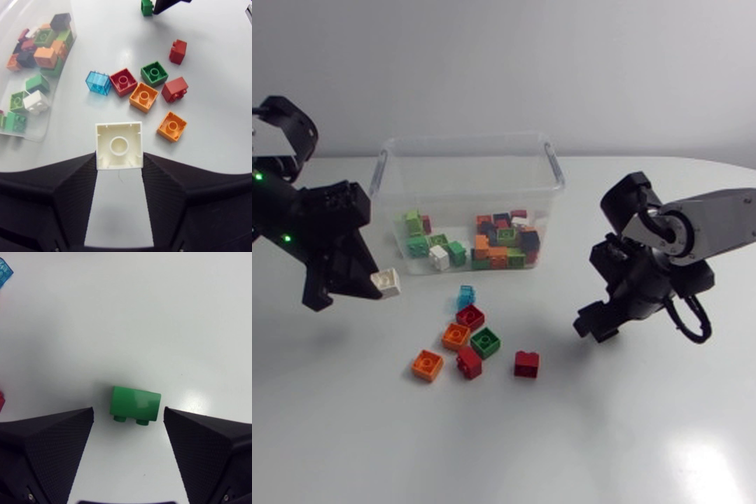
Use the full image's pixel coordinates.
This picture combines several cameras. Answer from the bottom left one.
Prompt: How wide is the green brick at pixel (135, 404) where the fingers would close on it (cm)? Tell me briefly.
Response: Looks like 1.9 cm.

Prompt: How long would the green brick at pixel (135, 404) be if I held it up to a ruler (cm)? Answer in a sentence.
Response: I'd put the green brick at pixel (135, 404) at 3.2 cm.

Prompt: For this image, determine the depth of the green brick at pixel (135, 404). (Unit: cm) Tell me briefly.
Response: 10.1 cm or so.

